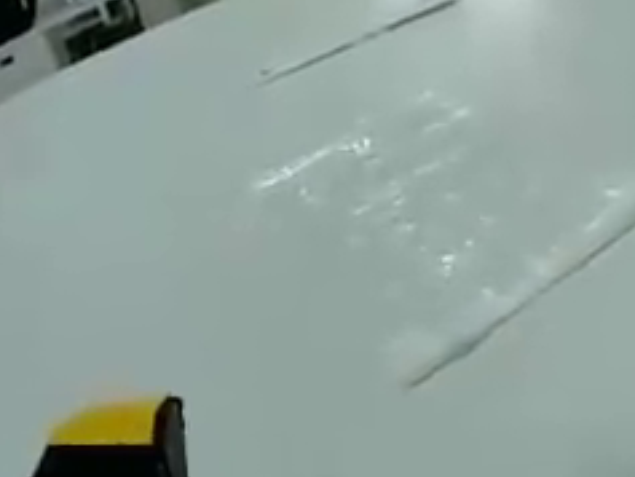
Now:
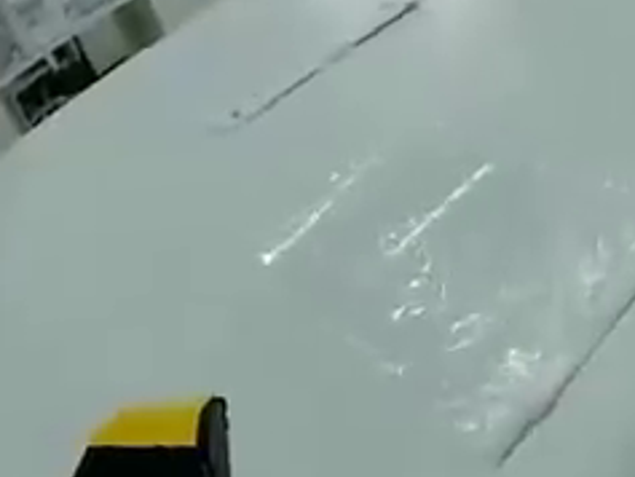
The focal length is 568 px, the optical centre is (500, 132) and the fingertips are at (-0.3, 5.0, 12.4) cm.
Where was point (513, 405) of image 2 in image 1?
[443, 338]
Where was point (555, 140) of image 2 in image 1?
[549, 127]
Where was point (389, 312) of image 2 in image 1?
[357, 249]
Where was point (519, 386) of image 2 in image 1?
[456, 323]
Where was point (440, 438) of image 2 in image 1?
[376, 361]
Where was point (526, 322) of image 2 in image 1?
[478, 272]
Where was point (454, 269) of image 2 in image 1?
[428, 220]
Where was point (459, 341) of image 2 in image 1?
[414, 279]
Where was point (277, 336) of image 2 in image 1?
[251, 259]
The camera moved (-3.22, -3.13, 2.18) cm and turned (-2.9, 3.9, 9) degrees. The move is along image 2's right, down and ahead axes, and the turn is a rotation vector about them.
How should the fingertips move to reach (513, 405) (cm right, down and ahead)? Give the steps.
Same point in image 1: (443, 338)
Lens distortion: too large to triangulate
Estimated depth ≈ 22.2 cm
Right of the camera ≈ 0.5 cm
Down from the camera ≈ 11.6 cm
Offset = (right, down, depth) − fingertips = (0.5, 11.6, 22.2) − (-0.3, 5.0, 12.4) = (0.8, 6.6, 9.8) cm
Would the fingertips close on that exact spot? no
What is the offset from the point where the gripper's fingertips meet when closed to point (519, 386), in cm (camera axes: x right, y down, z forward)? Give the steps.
Same point in image 1: (456, 323)
Lens distortion: too large to triangulate
Estimated depth ≈ 23.0 cm
Right of the camera ≈ 0.8 cm
Down from the camera ≈ 11.1 cm
Offset = (right, down, depth) − fingertips = (0.8, 11.1, 23.0) − (-0.3, 5.0, 12.4) = (1.1, 6.1, 10.6) cm
Would the fingertips close on that exact spot? no
